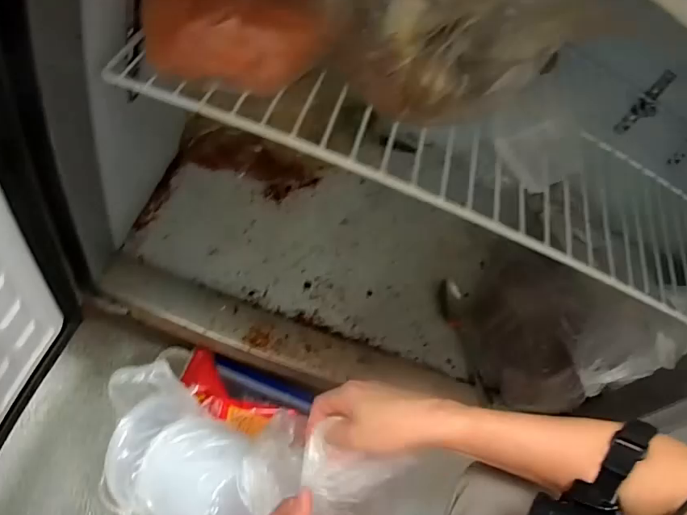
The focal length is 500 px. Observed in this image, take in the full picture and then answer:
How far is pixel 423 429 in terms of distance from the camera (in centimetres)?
34.9

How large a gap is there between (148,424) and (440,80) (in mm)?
443

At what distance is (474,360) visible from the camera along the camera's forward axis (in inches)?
24.95

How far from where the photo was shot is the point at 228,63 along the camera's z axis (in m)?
0.339

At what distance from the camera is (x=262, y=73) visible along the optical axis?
353 mm

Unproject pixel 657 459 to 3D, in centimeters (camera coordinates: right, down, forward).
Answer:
(20.6, 13.2, 25.9)

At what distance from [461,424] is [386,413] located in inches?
2.26

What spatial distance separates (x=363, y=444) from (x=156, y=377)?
11.91 inches

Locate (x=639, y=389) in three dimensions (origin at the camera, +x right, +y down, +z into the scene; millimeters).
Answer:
(353, 156, 503)

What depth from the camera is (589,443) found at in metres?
0.289

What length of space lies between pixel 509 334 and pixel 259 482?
1.159 ft

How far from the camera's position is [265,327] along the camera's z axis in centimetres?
57.8

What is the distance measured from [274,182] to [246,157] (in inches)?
2.14

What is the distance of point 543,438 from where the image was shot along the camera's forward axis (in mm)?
310

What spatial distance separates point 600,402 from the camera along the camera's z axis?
551mm

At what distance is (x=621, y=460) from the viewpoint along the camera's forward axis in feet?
0.886

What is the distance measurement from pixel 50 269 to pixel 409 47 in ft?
1.278

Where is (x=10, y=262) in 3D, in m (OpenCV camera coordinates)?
(-0.286, 0.001, 0.356)
